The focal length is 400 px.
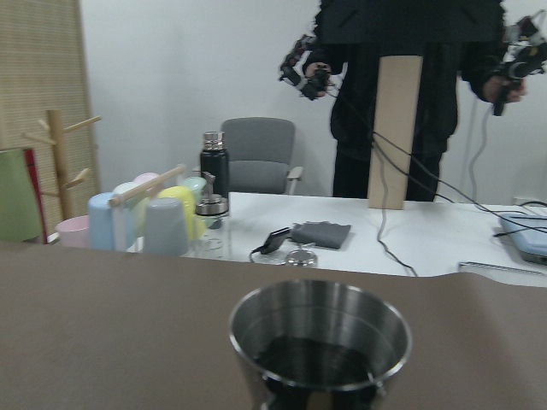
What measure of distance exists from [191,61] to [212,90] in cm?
21.0

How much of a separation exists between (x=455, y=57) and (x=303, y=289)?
1229mm

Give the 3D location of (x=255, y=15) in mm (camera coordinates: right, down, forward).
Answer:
(-100, -1060, 2197)

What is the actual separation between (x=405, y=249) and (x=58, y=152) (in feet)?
2.402

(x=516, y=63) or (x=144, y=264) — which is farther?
(x=516, y=63)

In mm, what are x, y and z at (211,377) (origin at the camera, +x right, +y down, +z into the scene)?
(-53, 144, 338)

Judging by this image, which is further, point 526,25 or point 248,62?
point 248,62

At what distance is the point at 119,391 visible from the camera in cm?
32.3

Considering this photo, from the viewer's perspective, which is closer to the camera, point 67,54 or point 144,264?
point 144,264

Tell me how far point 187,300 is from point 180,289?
0.084ft

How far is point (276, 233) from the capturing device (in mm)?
764

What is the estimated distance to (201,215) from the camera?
0.599 m

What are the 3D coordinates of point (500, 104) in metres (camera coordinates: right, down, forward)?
(0.661, -0.300, 1.158)

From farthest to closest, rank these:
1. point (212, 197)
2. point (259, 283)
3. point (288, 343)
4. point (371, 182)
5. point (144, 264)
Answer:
1. point (371, 182)
2. point (212, 197)
3. point (144, 264)
4. point (259, 283)
5. point (288, 343)

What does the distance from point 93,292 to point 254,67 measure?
6.650 feet

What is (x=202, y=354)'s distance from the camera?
365 millimetres

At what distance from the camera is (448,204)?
1.120 m

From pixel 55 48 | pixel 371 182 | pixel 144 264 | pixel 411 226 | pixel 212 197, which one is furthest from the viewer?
pixel 55 48

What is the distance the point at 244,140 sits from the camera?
89.76 inches

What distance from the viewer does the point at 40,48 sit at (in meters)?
1.522

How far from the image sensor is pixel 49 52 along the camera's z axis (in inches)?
61.38

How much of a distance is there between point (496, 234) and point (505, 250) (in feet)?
0.310

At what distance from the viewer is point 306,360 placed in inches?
9.66
